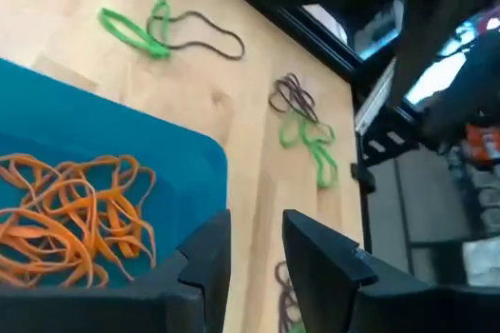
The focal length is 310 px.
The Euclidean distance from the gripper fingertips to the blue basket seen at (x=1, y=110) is 7.6 inches.
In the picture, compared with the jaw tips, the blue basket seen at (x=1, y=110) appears higher.
